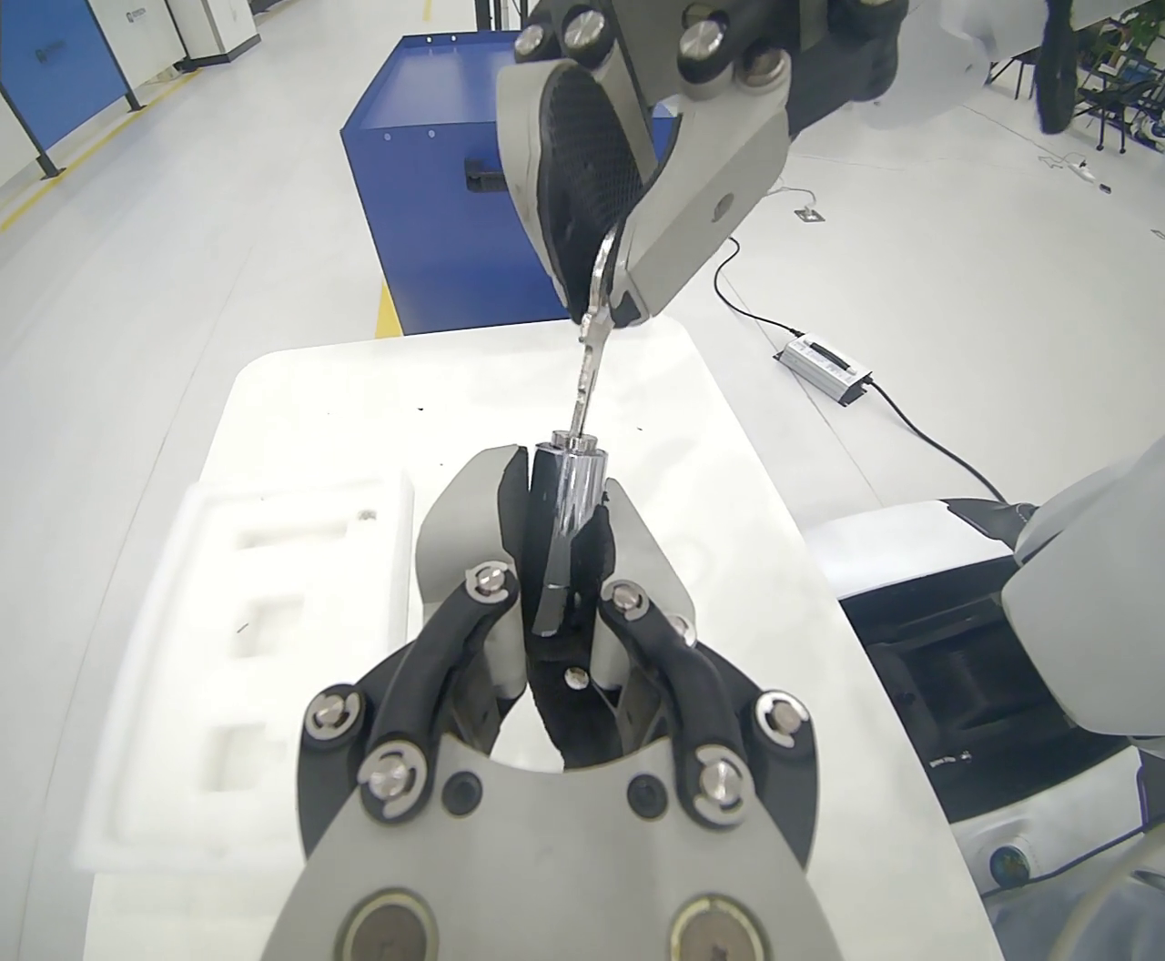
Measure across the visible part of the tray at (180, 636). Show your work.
Actual size ≈ 28.9 cm
Edges: (177, 872), (323, 487)
Apparent size = √((323 - 177)² + (872 - 487)²) = 412 px
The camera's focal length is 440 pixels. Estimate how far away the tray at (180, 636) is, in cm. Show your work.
Depth = focal length · actual size / apparent size = 440 · 28.9 / 412 = 30.9 cm
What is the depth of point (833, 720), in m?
0.325
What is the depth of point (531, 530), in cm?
11.3
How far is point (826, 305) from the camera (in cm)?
173.4
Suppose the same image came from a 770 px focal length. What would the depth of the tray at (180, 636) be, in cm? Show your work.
Depth = focal length · actual size / apparent size = 770 · 28.9 / 412 = 54.0 cm
